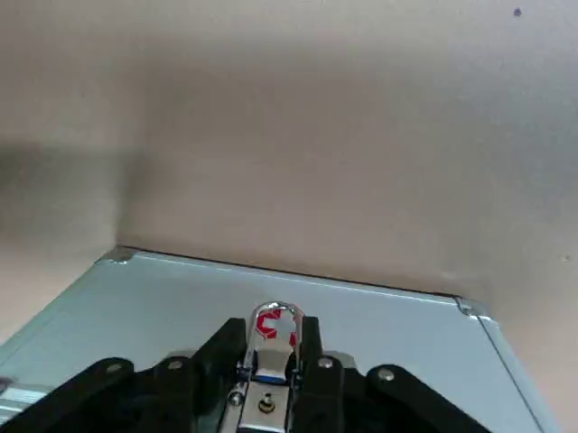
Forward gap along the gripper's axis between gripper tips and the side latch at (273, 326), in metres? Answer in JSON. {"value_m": 0.012}
